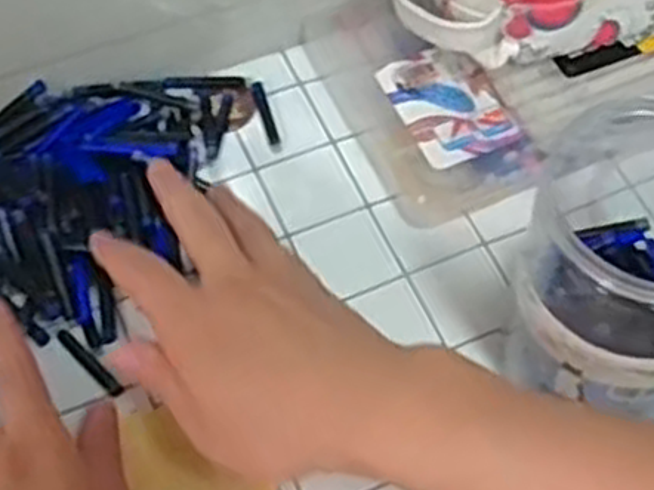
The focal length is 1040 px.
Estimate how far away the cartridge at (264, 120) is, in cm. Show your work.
Opposite edges: (253, 82), (276, 150)
True size ≈ 4.3 cm
Size in the image = √((276 - 253)² + (150 - 82)²) = 72 px
Depth = focal length × true size / size in the image = 1040 × 4.3 / 72 = 62.1 cm
